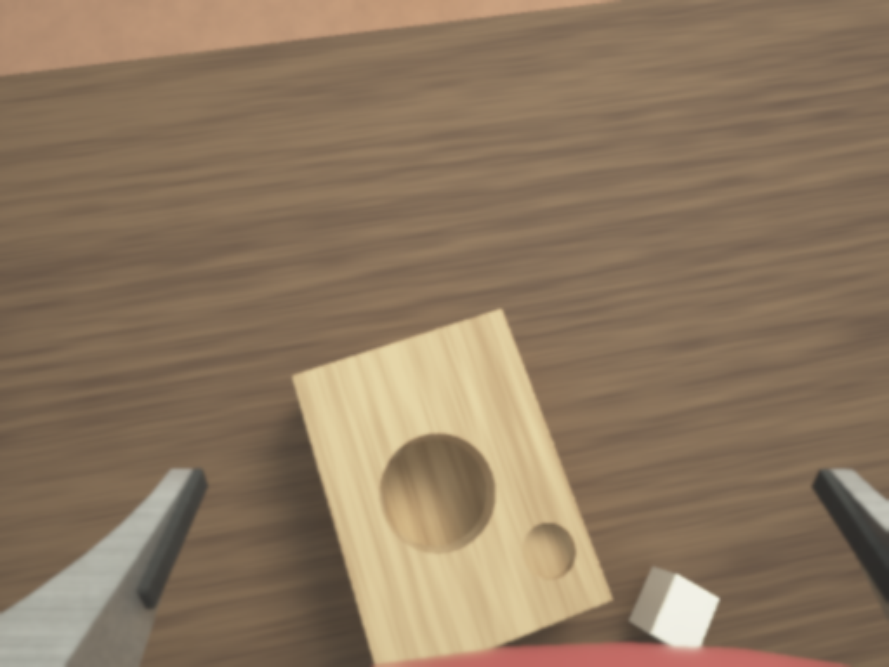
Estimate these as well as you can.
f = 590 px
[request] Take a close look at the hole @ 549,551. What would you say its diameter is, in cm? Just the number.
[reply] 2.5
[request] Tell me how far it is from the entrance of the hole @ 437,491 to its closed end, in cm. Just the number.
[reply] 3.9
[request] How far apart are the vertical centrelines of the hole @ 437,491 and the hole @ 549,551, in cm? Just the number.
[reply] 5.8
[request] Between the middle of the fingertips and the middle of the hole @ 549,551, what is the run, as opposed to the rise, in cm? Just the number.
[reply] 5.5
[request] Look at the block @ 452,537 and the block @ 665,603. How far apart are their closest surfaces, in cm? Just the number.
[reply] 2.9
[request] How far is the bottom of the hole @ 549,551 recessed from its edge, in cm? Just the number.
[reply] 0.8
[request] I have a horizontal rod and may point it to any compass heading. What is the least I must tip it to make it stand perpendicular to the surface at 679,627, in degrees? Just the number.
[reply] 90
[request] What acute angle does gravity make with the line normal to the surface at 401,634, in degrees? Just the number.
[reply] 0
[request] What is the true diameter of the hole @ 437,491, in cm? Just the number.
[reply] 5.5
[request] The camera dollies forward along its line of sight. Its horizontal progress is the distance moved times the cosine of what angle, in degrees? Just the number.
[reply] 75
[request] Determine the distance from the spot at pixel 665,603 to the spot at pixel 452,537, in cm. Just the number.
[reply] 10.8
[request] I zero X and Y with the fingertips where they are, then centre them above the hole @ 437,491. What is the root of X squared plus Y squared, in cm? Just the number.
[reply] 0.6
